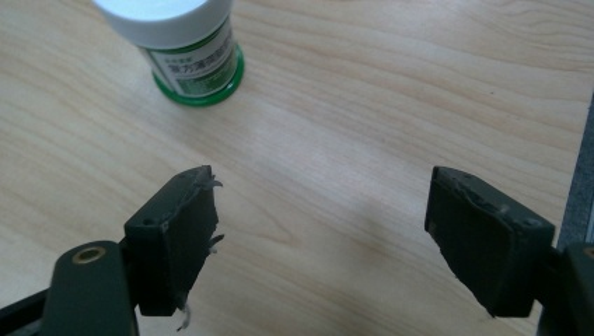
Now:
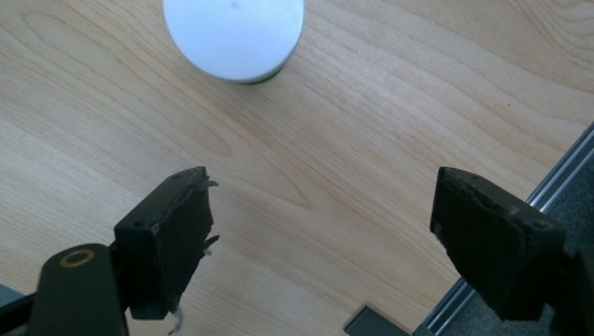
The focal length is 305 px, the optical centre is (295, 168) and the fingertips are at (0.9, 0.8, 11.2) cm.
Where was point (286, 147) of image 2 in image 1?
[253, 169]
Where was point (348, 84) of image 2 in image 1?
[309, 93]
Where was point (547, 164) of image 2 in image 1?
[570, 149]
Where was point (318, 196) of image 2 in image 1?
[302, 226]
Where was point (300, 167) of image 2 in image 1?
[273, 191]
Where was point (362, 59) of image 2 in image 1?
[316, 68]
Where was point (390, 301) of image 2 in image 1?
out of view
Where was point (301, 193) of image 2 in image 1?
[280, 225]
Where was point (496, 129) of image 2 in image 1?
[490, 118]
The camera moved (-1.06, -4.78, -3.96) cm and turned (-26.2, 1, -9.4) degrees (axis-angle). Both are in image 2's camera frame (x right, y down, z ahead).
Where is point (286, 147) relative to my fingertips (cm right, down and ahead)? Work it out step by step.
Match in image 1: (253, 169)
Lens distortion: small
With the camera's turn undone = (253, 169) rotated by (26.2, -1, 9.4) degrees = (255, 11)
Parallax in y = 11 - 147 = -136 px
Pixels from centre = 11 - 168 = -157 px
Depth = (focal length * move down - pixels from centre * move ahead) / parallax = (305 * (-4.78) - (-157) * (-3.96)) / (-136) = (-1457.9 - 621.72) / (-136) = -2079.62 / (-136) = 15.3 cm
Right of the camera = (x - centre x) * depth / focal length = (286 - 295) * 15.3 / 305 = -0.5 cm
Down from the camera = (y - centre y) * depth / focal length = (147 - 168) * 15.3 / 305 = -1.1 cm
From the fingertips = (right, down, depth) - fingertips = (-0.5, -1.1, 15.3) - (0.9, 0.8, 11.2) = (-1.4, -1.9, 4.1) cm
Would closing now pinch that exact spot? no
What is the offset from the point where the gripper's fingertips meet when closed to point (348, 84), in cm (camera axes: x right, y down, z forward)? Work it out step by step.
Match in image 1: (309, 93)
Lens distortion: small
With the camera's turn undone = (309, 93) rotated by (26.2, -1, 9.4) degrees = (335, -83)
Parallax in y = -83 - 84 = -167 px
Pixels from centre = -83 - 168 = -251 px
Depth = (focal length * move down - pixels from centre * move ahead) / parallax = (305 * (-4.78) - (-251) * (-3.96)) / (-167) = (-1457.9 - 993.96) / (-167) = -2451.86 / (-167) = 14.7 cm
Right of the camera = (x - centre x) * depth / focal length = (348 - 295) * 14.7 / 305 = 2.6 cm
Down from the camera = (y - centre y) * depth / focal length = (84 - 168) * 14.7 / 305 = -4.0 cm
From the fingertips = (right, down, depth) - fingertips = (2.6, -4.0, 14.7) - (0.9, 0.8, 11.2) = (1.7, -4.8, 3.5) cm
Would closing now pinch that exact spot? no
